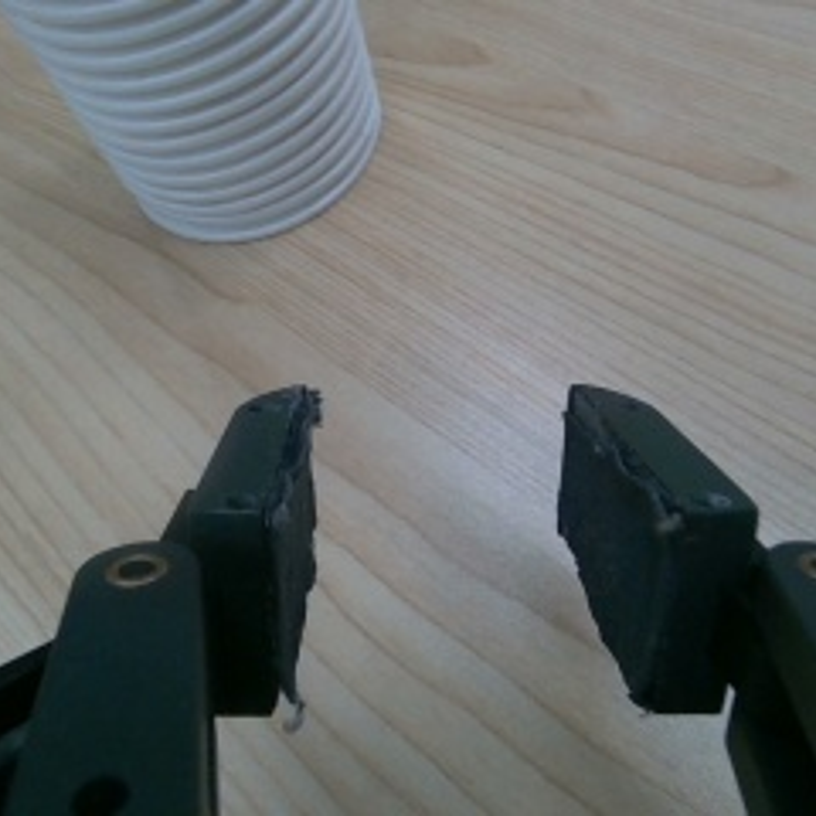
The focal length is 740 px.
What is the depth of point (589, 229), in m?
0.169
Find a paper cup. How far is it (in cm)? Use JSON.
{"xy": [219, 93], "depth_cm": 15.0}
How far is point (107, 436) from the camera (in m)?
0.172
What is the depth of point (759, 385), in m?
0.145
